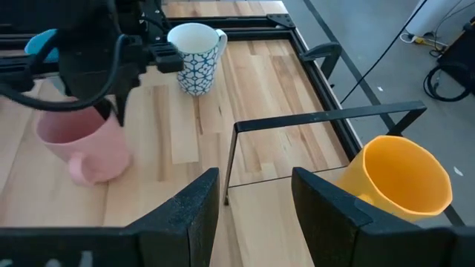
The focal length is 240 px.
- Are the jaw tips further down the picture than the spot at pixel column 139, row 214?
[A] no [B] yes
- A
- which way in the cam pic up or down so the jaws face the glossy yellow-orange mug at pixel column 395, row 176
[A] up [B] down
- B
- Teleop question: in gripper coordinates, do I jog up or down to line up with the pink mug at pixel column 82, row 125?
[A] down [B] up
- A
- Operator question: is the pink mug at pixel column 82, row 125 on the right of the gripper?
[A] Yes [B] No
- B
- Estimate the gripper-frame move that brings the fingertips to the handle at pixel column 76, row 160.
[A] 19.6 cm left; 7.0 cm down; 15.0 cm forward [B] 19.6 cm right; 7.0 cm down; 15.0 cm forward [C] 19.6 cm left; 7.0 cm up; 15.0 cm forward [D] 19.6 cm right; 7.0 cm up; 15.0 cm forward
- A
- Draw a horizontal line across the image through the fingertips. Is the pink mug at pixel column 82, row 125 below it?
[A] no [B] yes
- A
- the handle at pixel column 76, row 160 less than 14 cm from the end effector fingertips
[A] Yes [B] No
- B
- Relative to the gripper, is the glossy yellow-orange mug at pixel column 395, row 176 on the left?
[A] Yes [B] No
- B
